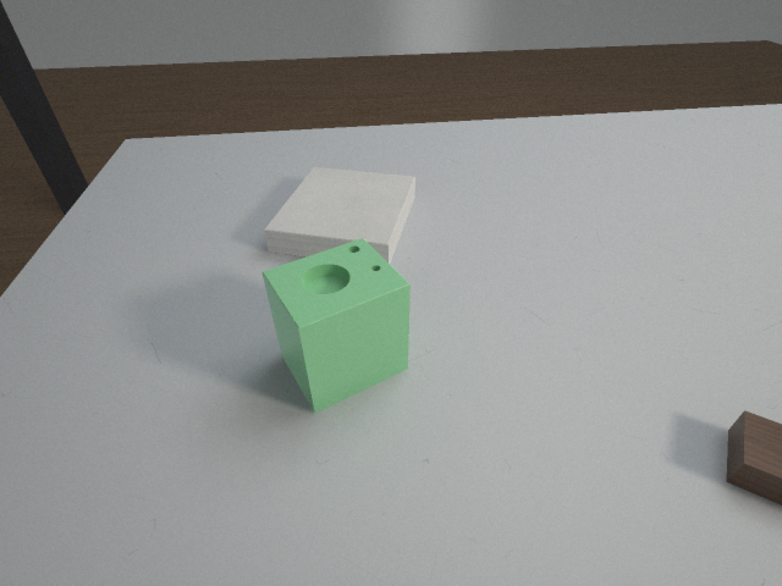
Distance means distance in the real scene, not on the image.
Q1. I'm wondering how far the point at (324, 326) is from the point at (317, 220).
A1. 0.19 metres

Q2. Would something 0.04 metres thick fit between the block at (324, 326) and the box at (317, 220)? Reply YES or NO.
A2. YES

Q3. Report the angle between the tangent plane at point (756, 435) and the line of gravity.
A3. 90 degrees

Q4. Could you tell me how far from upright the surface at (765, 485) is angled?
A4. 0 degrees

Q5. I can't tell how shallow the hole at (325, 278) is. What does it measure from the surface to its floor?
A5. 0.01 metres

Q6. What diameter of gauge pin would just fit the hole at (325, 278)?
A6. 0.03 metres

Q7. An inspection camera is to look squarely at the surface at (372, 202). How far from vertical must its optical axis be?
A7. 0 degrees

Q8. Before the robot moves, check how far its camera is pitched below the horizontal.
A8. 40 degrees

